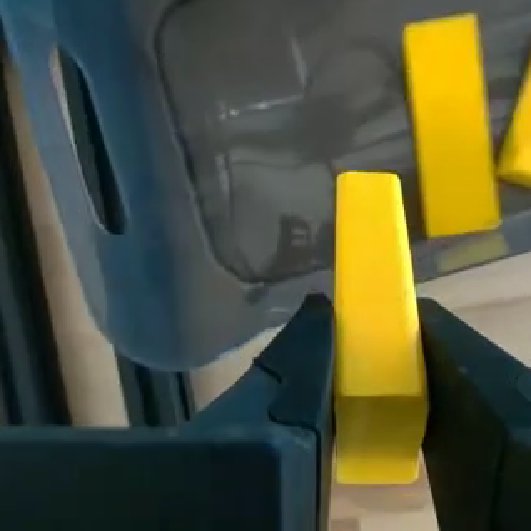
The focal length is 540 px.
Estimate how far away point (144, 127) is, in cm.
21.8
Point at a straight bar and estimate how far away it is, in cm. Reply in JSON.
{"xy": [450, 122], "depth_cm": 19.1}
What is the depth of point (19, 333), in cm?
21.3
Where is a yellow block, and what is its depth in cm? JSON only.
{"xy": [376, 323], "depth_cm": 9.0}
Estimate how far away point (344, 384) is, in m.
0.081
